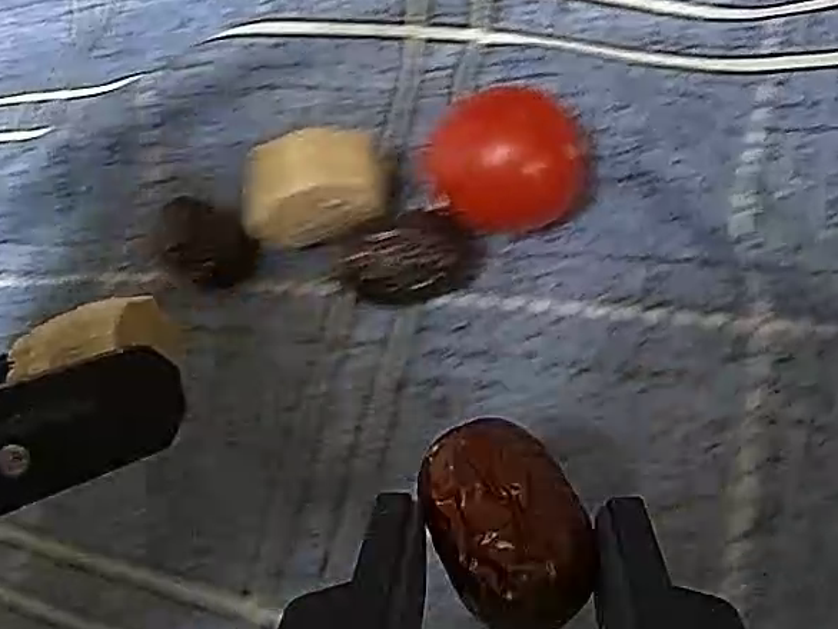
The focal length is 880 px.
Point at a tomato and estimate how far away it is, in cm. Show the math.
Location: (508, 166)
Endpoints: (440, 195), (577, 126)
Span in pixels = sqrt((577 - 440)^2 + (195 - 126)^2) = 153 px
Physical span ≈ 3.0 cm
Distance = focal length * physical span / span in pixels = 880 * 3.0 / 153 = 17.3 cm
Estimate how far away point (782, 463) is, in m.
0.142
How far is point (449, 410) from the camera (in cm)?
16.7
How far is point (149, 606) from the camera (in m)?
0.164
